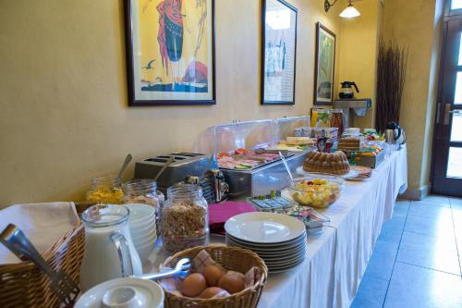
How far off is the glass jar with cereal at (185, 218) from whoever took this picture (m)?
1.065 meters.
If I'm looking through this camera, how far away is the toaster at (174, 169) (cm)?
131.6 centimeters.
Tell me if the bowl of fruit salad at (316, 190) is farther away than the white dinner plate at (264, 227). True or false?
True.
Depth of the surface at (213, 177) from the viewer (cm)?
142.3 centimeters.
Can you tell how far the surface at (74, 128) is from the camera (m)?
1.249 meters.
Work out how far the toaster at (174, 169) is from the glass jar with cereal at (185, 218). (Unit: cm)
28.6 centimeters.
